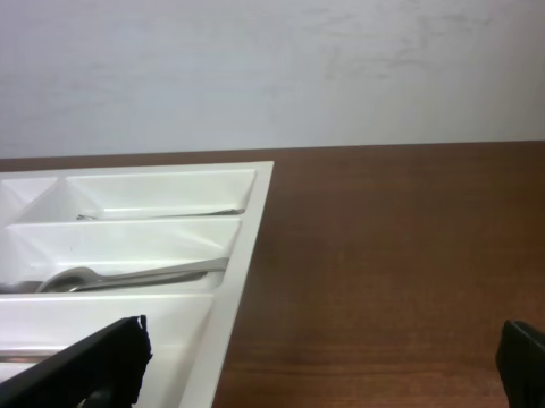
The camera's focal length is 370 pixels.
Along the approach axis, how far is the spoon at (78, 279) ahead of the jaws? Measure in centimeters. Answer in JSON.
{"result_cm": 22.6}

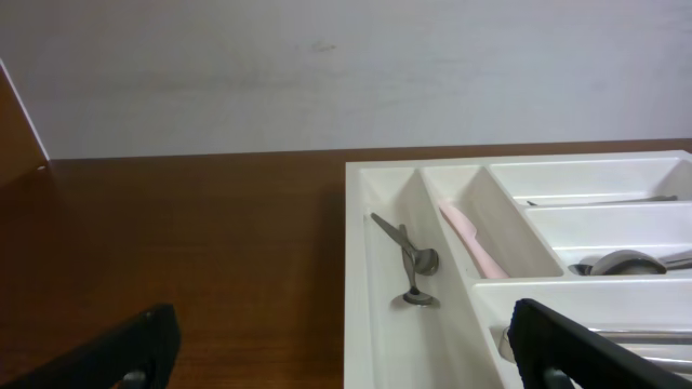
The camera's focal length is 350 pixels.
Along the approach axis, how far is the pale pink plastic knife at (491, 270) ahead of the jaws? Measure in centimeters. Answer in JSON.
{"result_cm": 20.0}

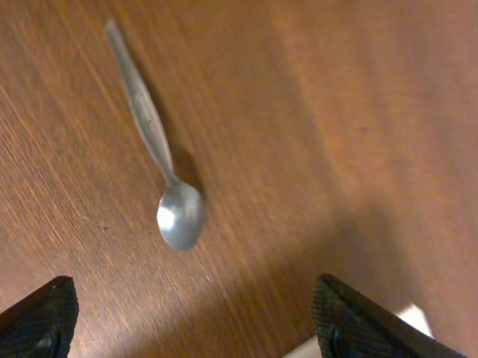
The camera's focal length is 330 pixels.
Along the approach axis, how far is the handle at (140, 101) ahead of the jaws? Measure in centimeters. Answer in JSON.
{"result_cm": 11.1}

